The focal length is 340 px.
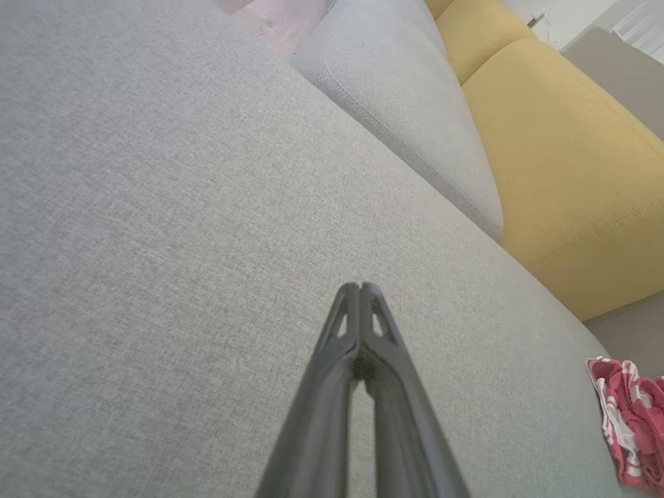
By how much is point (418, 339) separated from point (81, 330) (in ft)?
0.684

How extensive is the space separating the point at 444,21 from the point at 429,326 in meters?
2.558

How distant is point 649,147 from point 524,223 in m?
0.284

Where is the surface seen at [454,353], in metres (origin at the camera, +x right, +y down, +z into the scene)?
(0.103, 0.088, 0.274)

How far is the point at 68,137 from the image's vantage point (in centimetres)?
18.4

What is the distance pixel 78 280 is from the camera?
15.4 cm

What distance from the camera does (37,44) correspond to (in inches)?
8.18

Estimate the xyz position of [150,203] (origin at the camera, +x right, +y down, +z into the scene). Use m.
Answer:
(-0.098, -0.024, 0.190)

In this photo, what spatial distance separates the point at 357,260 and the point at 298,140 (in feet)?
0.410

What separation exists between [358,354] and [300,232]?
0.571 feet

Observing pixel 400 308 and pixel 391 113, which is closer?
pixel 400 308

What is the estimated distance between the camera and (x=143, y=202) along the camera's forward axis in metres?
0.188

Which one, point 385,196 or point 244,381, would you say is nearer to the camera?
point 244,381

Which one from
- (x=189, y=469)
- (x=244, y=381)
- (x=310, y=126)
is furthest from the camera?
(x=310, y=126)

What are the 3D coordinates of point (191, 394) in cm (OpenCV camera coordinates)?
(-6.4, 6.7, 15.7)

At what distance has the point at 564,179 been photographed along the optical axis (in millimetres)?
744

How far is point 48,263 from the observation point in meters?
0.150

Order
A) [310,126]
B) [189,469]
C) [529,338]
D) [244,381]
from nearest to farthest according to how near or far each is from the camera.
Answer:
1. [189,469]
2. [244,381]
3. [310,126]
4. [529,338]

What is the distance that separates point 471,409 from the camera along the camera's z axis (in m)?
0.253

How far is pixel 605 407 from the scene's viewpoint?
0.399 meters

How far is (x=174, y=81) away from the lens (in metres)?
0.256

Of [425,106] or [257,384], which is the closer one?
[257,384]

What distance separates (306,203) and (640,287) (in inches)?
33.09
